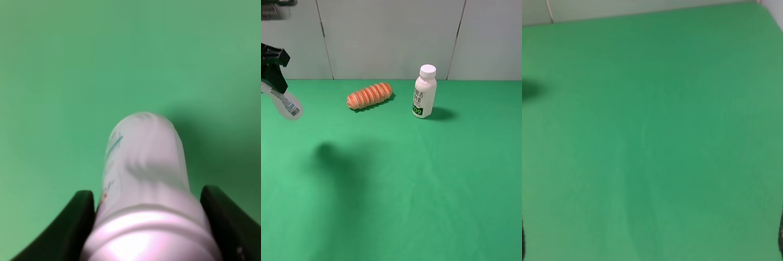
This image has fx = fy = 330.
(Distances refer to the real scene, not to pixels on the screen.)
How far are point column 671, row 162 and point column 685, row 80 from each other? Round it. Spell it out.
six inches
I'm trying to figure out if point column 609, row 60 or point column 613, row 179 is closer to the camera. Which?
point column 613, row 179
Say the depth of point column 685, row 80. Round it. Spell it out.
twenty inches
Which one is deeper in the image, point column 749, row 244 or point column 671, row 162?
point column 671, row 162
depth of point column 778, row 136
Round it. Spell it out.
seventeen inches
